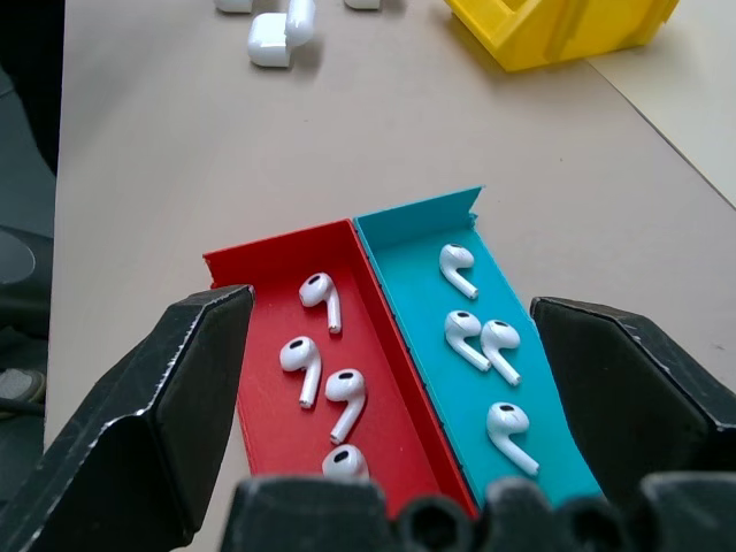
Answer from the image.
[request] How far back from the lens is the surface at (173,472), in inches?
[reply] 2.4
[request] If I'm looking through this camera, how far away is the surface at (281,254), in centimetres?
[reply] 22.0
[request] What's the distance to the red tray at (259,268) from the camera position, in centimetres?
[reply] 22.1
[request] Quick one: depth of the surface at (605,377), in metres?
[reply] 0.077
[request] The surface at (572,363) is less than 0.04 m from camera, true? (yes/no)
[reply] no
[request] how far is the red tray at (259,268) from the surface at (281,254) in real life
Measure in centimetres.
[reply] 1.3
